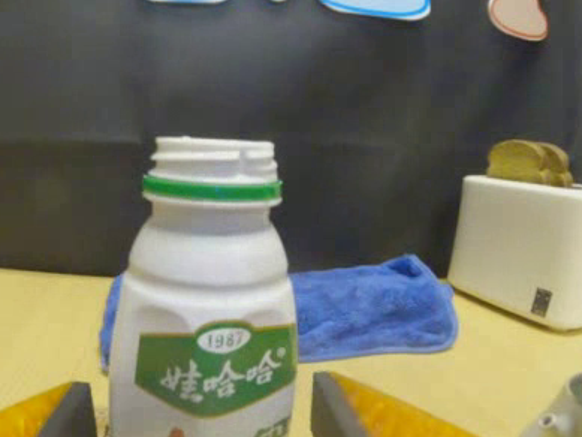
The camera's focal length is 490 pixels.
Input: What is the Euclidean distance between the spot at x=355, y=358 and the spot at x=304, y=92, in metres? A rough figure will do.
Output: I get 0.35 m.
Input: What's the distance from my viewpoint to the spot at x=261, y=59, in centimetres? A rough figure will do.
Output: I'd estimate 54 cm.
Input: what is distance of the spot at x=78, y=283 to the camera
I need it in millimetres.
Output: Looks like 545 mm.
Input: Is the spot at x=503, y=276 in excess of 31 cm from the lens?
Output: Yes.
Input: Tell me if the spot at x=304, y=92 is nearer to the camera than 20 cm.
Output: No.
